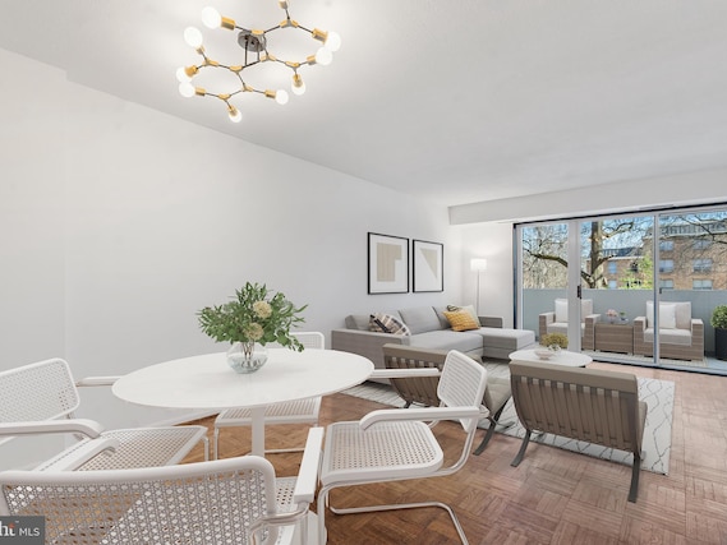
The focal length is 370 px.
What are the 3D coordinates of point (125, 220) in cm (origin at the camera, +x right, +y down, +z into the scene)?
(-174, -38, 272)

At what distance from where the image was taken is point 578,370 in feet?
6.83

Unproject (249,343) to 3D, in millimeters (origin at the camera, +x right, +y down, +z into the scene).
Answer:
(-486, 306, 1587)

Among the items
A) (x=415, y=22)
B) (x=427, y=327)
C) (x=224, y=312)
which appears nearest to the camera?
(x=224, y=312)

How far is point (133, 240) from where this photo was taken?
2.76m

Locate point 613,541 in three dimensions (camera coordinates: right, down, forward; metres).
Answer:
(1.10, 1.18, 1.62)

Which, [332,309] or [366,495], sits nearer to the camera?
[366,495]

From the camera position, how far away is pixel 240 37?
1.97 metres

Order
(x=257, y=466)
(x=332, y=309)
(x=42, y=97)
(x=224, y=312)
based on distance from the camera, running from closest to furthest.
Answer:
(x=257, y=466)
(x=224, y=312)
(x=42, y=97)
(x=332, y=309)

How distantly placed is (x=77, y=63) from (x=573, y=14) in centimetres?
280

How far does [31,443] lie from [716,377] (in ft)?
21.6

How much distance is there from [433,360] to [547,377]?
2.21 ft

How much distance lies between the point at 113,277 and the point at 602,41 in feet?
11.2

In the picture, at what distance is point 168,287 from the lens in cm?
294

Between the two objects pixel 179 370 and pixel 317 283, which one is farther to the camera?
pixel 317 283

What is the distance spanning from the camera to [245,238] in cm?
349

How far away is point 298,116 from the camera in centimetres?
297

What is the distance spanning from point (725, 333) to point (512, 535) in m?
4.85

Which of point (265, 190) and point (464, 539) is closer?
point (464, 539)

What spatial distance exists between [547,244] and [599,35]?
172 inches

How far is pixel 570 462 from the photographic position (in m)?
2.33

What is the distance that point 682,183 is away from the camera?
4386mm

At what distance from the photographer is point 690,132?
3.18 meters
